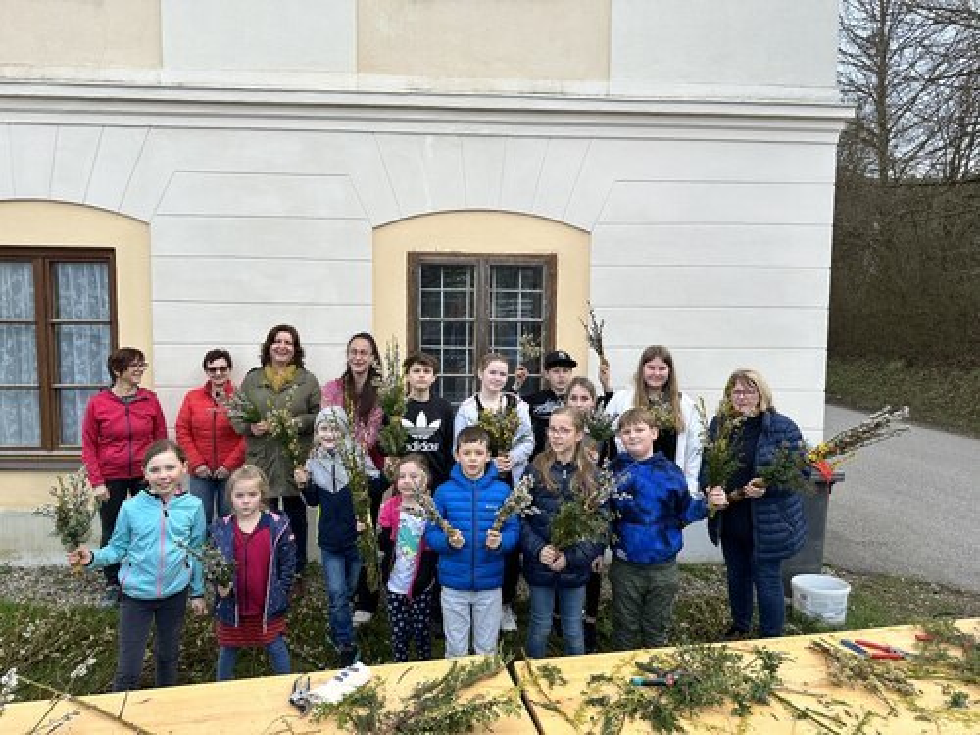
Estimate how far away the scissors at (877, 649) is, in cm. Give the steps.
Opposite edges: (839, 642), (905, 657)
Real size parallel to the image plane ≈ 25.8 cm
Size in the image = √((905 - 839)² + (657 - 642)²) = 68 px
Focal length ≈ 780 px
Depth = focal length × real size / size in the image = 780 × 25.8 / 68 = 295.9 cm
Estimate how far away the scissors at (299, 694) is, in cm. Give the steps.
Opposite edges: (303, 674), (300, 713)
Real size parallel to the image plane ≈ 12.6 cm
Size in the image = √((303 - 300)² + (713 - 674)²) = 39 px
Depth = focal length × real size / size in the image = 780 × 12.6 / 39 = 252.0 cm
